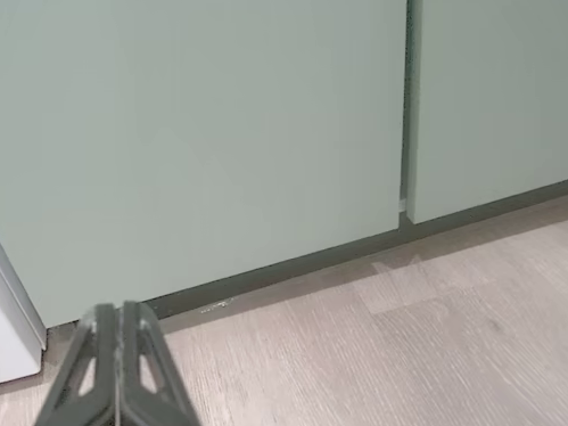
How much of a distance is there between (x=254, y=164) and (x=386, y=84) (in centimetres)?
13.7

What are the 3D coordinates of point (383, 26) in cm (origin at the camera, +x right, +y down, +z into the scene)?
(7.9, -15.8, 54.0)

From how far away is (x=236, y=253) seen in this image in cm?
62.7

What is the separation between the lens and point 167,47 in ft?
1.562

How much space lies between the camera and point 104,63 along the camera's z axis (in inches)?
18.18

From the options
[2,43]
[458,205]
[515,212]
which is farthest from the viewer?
[515,212]

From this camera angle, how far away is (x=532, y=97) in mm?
641

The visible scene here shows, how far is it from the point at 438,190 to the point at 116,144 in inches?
13.99

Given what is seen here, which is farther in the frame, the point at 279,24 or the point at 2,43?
the point at 279,24

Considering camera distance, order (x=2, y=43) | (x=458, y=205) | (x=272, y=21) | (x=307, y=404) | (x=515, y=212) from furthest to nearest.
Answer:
(x=515, y=212) > (x=458, y=205) > (x=307, y=404) > (x=272, y=21) > (x=2, y=43)

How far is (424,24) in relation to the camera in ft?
1.817

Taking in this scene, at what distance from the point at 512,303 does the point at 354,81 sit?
0.321 meters

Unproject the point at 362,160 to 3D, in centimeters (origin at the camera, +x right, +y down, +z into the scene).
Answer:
(7.4, -5.1, 61.4)

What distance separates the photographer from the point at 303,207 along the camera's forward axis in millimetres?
623

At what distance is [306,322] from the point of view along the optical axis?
2.298 ft

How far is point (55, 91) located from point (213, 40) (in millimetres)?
141

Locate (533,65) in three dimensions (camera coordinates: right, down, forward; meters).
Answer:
(0.224, -0.135, 0.619)

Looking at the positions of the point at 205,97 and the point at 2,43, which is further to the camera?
the point at 205,97

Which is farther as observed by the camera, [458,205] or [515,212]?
[515,212]

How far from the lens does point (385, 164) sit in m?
0.628

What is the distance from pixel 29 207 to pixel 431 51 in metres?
0.398

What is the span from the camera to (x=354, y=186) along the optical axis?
0.630 meters

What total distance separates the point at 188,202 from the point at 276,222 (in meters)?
0.104
